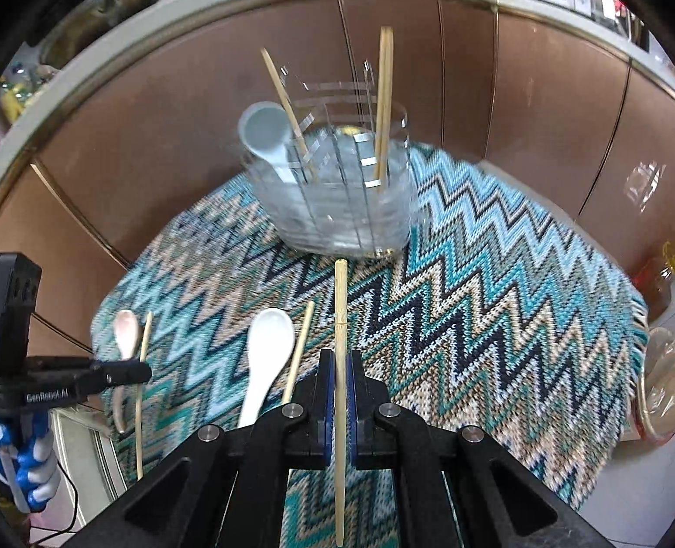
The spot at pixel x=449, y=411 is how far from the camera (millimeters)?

169 millimetres

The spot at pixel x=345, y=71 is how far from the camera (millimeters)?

415 millimetres

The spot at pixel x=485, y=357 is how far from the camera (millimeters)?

187 millimetres

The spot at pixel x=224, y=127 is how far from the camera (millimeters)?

373 millimetres

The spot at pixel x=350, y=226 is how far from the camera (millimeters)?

225 millimetres

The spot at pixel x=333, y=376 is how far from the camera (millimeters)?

99 millimetres

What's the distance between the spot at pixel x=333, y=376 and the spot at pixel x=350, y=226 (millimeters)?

149 millimetres

